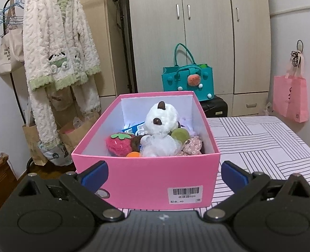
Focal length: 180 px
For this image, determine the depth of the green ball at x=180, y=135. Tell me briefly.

0.365 metres or so.

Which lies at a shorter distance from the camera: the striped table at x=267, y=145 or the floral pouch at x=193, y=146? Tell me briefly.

Looks like the floral pouch.

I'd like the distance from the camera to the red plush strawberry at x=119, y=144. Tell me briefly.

Looks like 0.363 metres.

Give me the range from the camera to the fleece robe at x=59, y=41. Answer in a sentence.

I'd estimate 0.764 metres.

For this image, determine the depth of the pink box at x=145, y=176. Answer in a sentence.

It's about 0.228 metres away.

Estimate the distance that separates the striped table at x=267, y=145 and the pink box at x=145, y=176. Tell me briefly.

0.337 metres

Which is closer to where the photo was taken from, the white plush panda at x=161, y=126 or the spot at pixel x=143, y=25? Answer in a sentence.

That would be the white plush panda at x=161, y=126.

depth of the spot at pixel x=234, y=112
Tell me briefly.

About 1.295 metres from the camera.

